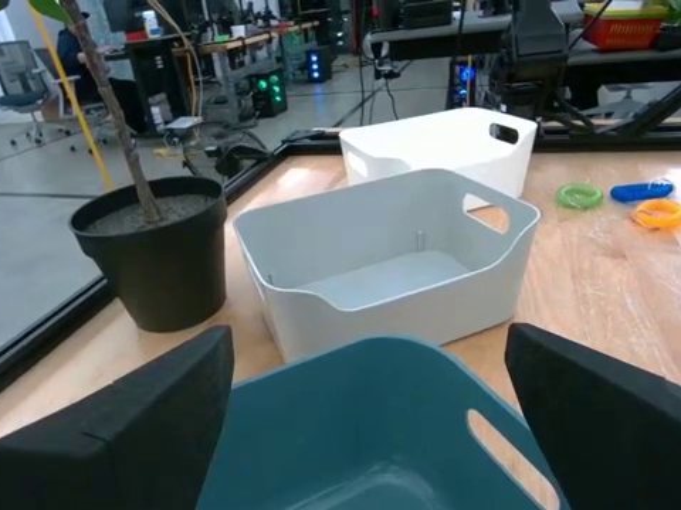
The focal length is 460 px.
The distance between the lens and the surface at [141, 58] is 3.581 m.
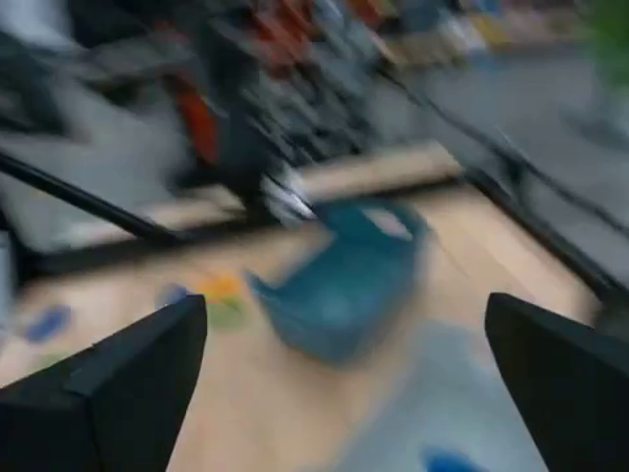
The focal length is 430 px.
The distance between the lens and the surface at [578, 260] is 0.497 m.
